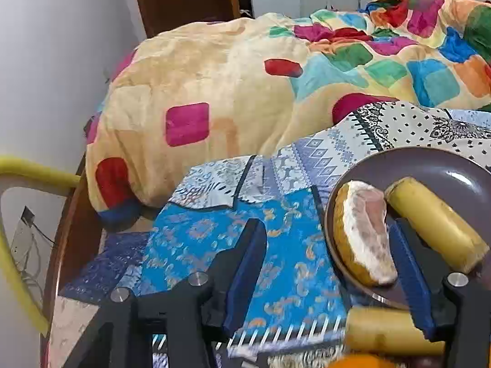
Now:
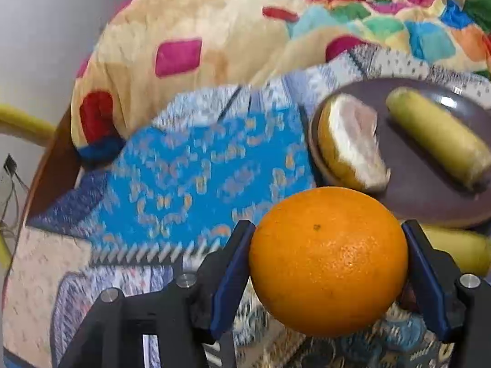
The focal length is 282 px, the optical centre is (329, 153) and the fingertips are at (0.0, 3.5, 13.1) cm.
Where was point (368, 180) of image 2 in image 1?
[381, 278]
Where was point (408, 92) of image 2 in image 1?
[412, 184]
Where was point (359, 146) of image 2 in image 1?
[371, 246]
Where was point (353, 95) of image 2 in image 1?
[363, 181]
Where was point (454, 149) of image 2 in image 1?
[451, 243]
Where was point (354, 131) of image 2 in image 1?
[366, 230]
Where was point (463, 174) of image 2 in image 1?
[460, 265]
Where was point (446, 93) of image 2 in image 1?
[450, 161]
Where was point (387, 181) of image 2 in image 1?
[396, 276]
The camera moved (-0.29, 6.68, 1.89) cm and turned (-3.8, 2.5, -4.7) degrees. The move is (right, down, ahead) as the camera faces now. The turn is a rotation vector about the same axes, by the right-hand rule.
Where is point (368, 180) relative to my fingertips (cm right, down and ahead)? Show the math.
Match in image 1: (381, 278)
Lens distortion: too large to triangulate
Depth by eye ~ 19.1 cm
Right of the camera = (x - centre x) * depth / focal length = (368 - 329) * 19.1 / 282 = 2.6 cm
Down from the camera = (y - centre y) * depth / focal length = (180 - 153) * 19.1 / 282 = 1.8 cm
From the fingertips = (right, down, depth) - fingertips = (2.6, 1.8, 19.1) - (0.0, 3.5, 13.1) = (2.6, -1.7, 6.0) cm
Would closing now pinch that exact spot? no
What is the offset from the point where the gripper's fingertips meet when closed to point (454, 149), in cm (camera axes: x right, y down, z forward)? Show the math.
Match in image 1: (451, 243)
Lens distortion: too large to triangulate
Depth by eye ~ 20.4 cm
Right of the camera ~ 9.8 cm
Down from the camera ~ -0.3 cm
From the fingertips = (right, down, depth) - fingertips = (9.8, -0.3, 20.4) - (0.0, 3.5, 13.1) = (9.8, -3.8, 7.3) cm
Would closing now pinch that exact spot? no
